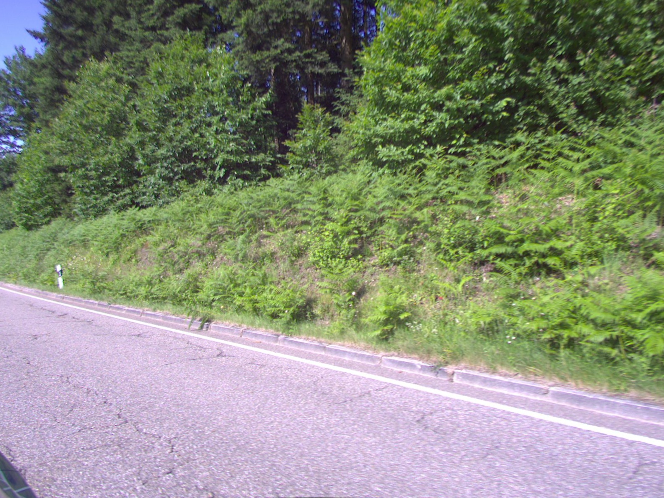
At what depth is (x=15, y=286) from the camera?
773 inches

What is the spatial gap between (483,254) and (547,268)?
91cm

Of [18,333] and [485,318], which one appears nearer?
[485,318]

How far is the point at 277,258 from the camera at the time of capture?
9.38 m

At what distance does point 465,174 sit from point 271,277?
14.7 ft

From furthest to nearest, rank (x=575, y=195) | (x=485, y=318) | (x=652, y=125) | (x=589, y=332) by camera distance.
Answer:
(x=652, y=125), (x=575, y=195), (x=485, y=318), (x=589, y=332)

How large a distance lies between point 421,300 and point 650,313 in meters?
2.85

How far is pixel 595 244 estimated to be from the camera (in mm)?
5505

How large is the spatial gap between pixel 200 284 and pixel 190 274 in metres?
1.43

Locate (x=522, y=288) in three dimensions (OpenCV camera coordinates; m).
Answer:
(2.48, 0.50, 5.50)

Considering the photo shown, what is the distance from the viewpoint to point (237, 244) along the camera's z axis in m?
11.0

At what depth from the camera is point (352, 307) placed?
6.56 metres

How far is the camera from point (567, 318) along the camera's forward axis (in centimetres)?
457

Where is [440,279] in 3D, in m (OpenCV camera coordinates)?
(1.69, 0.46, 6.55)

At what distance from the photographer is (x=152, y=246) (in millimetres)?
12299

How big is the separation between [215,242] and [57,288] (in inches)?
353

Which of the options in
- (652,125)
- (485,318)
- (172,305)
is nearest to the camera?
(485,318)

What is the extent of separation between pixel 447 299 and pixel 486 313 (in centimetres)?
72

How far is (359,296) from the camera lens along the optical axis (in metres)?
7.10

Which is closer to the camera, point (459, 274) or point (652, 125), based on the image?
point (459, 274)

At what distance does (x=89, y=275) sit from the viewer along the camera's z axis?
1485 cm

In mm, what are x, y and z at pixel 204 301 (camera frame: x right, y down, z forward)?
(-2774, 1113, 8936)

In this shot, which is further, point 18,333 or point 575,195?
point 18,333
